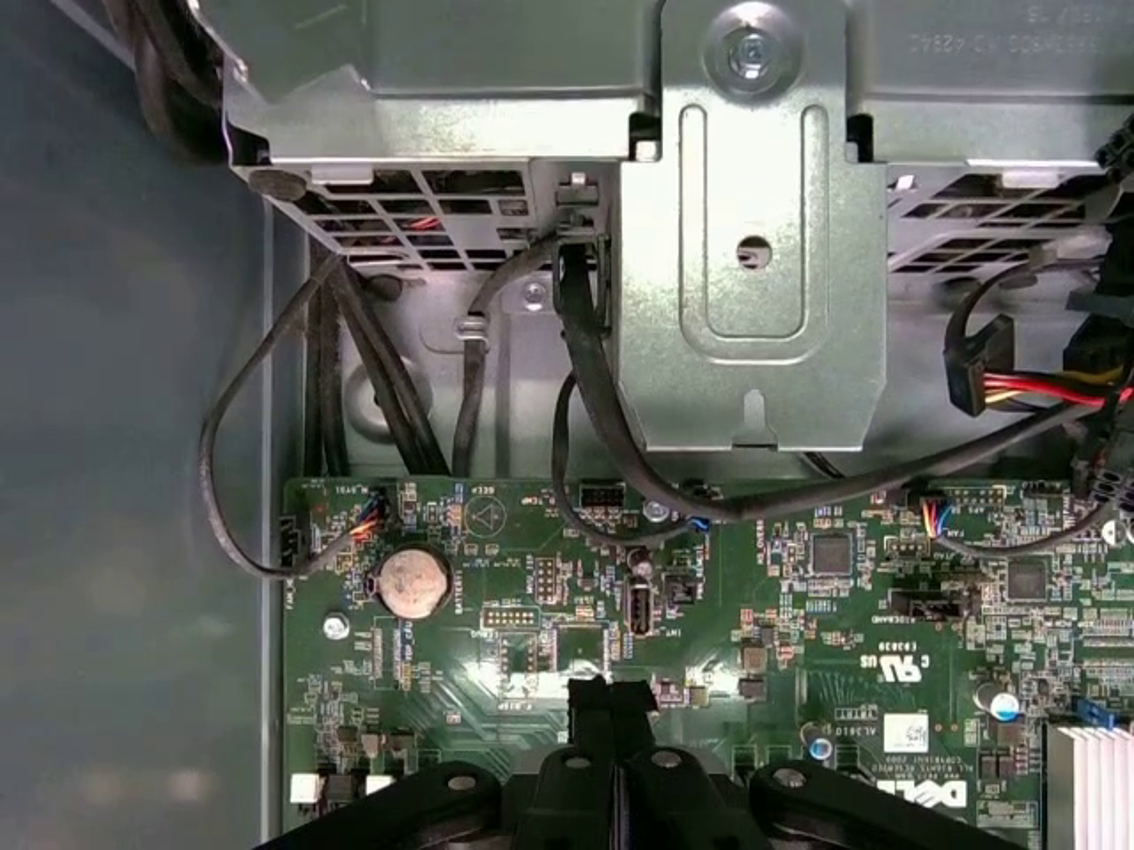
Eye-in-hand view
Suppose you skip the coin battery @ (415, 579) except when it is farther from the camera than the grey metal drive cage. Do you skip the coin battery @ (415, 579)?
no

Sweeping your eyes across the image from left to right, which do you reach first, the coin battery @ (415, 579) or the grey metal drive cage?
the coin battery

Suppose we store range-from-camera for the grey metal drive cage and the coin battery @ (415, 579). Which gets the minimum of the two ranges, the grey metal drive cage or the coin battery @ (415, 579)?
the grey metal drive cage

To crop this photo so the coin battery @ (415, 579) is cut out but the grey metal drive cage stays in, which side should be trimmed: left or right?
left

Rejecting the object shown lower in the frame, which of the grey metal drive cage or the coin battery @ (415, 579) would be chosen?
the grey metal drive cage

